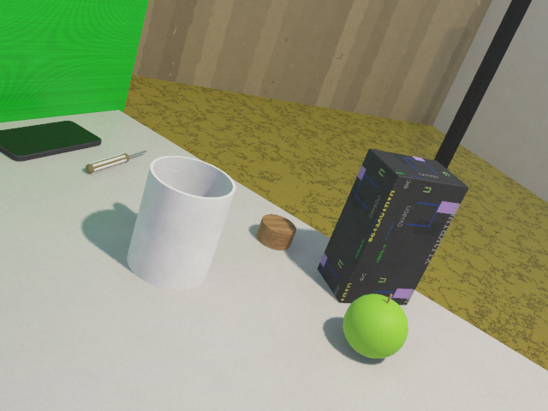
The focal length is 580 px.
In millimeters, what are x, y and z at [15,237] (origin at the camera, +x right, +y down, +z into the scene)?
(-254, 32, 572)

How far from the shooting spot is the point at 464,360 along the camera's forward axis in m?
0.640

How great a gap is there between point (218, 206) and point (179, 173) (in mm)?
82

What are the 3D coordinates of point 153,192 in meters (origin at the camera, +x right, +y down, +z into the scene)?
(-0.113, -0.012, 0.546)

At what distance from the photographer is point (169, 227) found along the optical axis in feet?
1.797

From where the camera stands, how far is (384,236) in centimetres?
62.7

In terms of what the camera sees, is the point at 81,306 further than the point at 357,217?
No

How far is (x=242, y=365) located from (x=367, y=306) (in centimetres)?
13.6

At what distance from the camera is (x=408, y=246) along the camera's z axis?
2.124ft

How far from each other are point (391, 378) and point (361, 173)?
218mm

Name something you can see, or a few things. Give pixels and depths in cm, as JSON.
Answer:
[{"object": "box", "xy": [390, 226], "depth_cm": 62.1}, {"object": "phone", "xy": [45, 140], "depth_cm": 75.3}, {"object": "screwdriver", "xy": [110, 162], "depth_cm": 75.3}, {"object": "cylinder", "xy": [276, 232], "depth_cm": 70.5}]

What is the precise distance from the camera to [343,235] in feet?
2.177

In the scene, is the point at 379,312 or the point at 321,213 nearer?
the point at 379,312

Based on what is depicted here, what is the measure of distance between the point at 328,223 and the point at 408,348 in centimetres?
186.5

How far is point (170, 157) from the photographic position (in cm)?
59.3

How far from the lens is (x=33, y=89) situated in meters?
0.791

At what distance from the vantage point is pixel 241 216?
30.08 inches

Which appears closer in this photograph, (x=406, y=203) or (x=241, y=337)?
(x=241, y=337)
